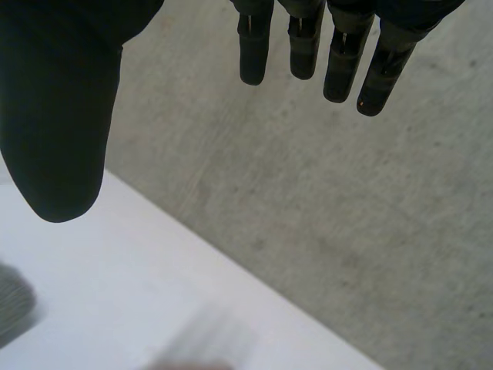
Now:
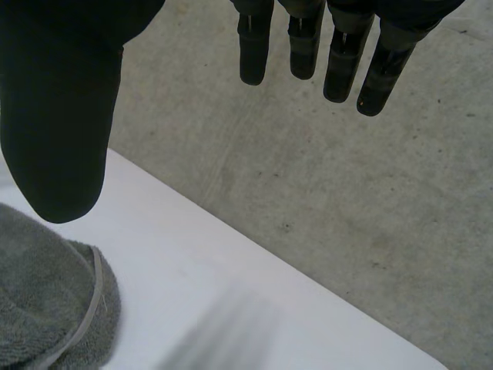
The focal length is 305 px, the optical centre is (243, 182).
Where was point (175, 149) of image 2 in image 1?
[152, 159]
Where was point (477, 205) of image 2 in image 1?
[441, 230]
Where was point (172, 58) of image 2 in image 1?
[155, 69]
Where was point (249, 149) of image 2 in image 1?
[227, 164]
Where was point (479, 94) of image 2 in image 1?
[445, 125]
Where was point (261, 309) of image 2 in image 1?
[229, 327]
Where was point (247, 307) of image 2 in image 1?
[215, 325]
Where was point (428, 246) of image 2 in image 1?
[395, 267]
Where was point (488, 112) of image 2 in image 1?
[453, 143]
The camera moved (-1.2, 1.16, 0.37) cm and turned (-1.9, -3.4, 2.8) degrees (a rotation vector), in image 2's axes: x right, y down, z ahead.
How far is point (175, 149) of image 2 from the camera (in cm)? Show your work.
In image 1: (152, 159)
Lens distortion: small
Without the rotation = (152, 159) rotated by (1.9, 3.4, -2.8) degrees = (170, 153)
Disparity in x = 170 - 175 = -5 px, too small to triangulate
Depth by eye: about 77.4 cm
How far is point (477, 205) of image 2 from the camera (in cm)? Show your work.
In image 1: (441, 230)
Lens distortion: small
Without the rotation = (441, 230) rotated by (1.9, 3.4, -2.8) degrees = (469, 211)
Disparity in x = 469 - 477 = -8 px, too small to triangulate
Depth by eye: about 55.9 cm
